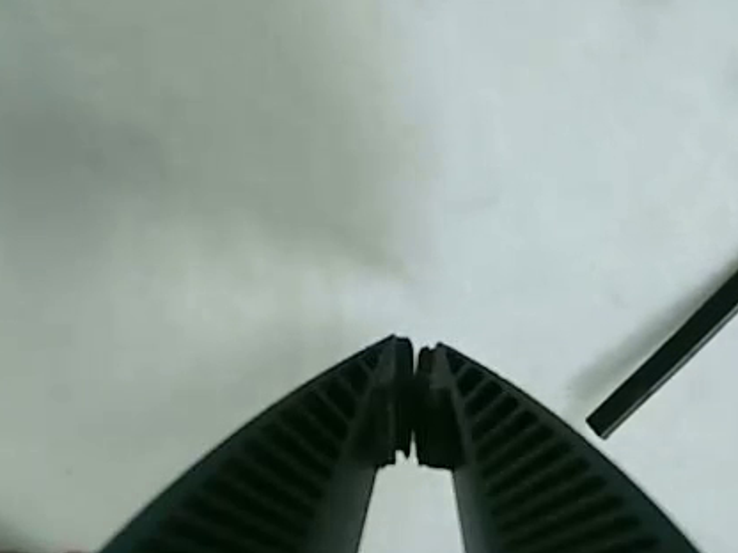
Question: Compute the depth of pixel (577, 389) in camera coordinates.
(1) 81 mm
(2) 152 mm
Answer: (2) 152 mm

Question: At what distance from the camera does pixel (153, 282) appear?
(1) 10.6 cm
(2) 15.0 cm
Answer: (2) 15.0 cm

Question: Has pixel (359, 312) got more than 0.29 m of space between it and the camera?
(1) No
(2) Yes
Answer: (1) No

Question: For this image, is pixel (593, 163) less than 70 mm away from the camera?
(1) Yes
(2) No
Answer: (2) No

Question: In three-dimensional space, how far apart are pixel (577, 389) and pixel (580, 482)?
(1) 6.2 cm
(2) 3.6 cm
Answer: (1) 6.2 cm

